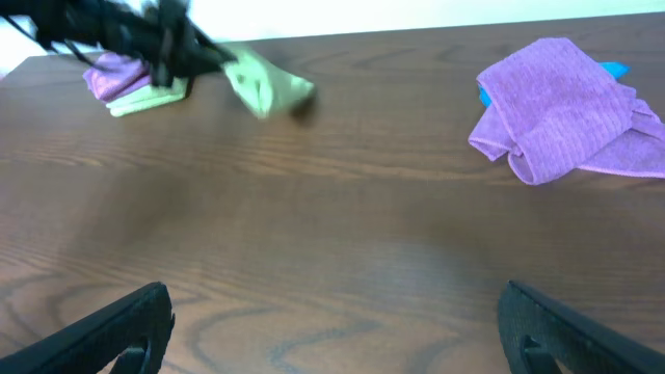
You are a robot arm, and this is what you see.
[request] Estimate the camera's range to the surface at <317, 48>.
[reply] Looks like 64.1 centimetres.
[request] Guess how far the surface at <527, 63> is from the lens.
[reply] It's 39.7 centimetres away.
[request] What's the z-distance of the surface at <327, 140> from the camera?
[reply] 49.3 centimetres, roughly.
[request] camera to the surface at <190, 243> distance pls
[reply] The depth is 43.4 centimetres.
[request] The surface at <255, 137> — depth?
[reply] Roughly 52.6 centimetres from the viewpoint.
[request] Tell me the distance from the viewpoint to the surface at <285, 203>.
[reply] The surface at <285, 203> sits about 44.2 centimetres away.
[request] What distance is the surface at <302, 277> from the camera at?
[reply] Estimated at 37.8 centimetres.
